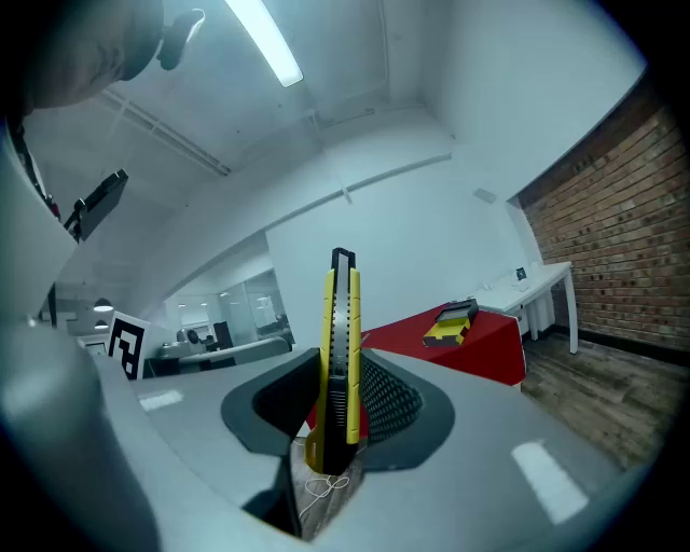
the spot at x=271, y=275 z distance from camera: 2.63 meters
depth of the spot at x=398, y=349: 0.89 meters
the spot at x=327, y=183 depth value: 1.79 meters
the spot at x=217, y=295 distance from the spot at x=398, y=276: 3.73 meters
